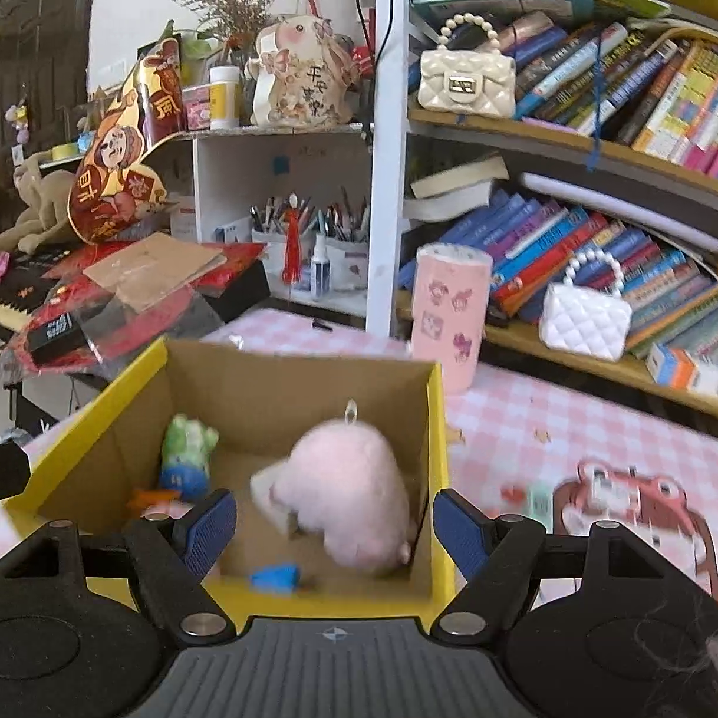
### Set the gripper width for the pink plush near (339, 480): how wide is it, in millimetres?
~70 mm.

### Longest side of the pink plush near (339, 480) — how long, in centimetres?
~10.7 cm.

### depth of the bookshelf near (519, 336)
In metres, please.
~0.572 m.

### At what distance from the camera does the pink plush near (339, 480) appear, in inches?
~10.9 in.

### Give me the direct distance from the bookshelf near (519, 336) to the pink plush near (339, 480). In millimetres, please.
~413 mm.

